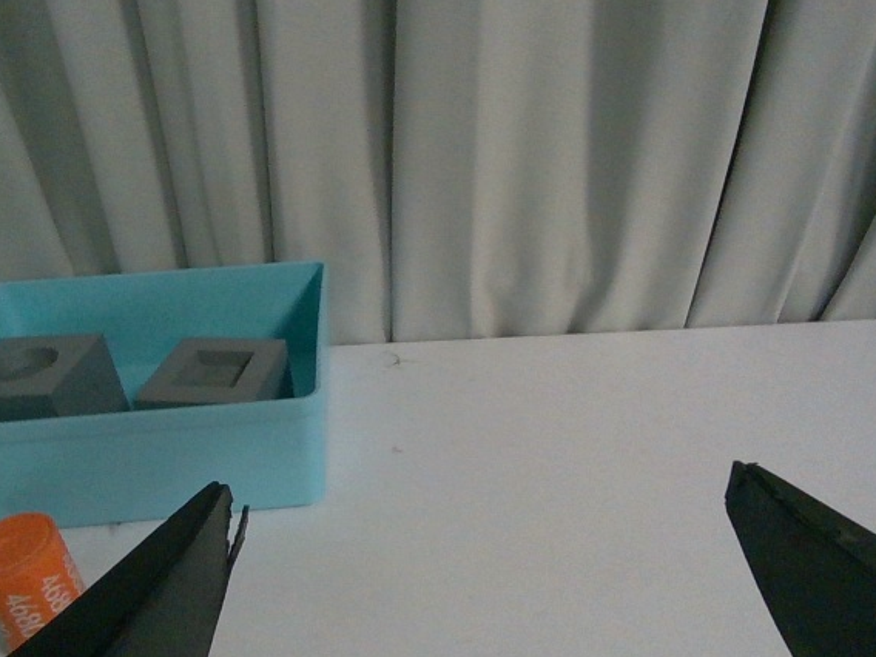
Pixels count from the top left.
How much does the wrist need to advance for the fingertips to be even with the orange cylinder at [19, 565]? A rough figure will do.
~14 cm
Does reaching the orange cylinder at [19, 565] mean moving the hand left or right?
Left
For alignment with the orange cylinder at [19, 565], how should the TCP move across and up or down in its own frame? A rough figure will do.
Left by 21 cm, then down by 18 cm
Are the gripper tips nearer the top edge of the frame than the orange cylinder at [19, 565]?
Yes
